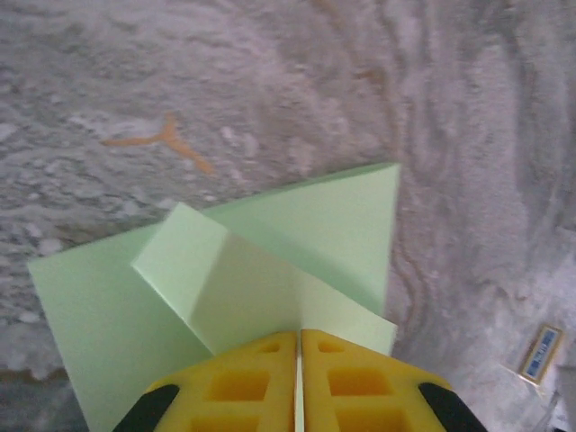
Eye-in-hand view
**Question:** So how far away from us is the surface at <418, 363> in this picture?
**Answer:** 17.8 centimeters

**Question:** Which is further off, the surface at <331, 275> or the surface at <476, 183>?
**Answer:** the surface at <476, 183>

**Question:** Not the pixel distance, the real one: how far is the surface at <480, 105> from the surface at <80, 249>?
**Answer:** 15.0 centimeters

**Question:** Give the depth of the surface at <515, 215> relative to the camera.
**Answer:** 21.0 centimeters

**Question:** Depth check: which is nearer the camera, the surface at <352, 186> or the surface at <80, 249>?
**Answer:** the surface at <80, 249>

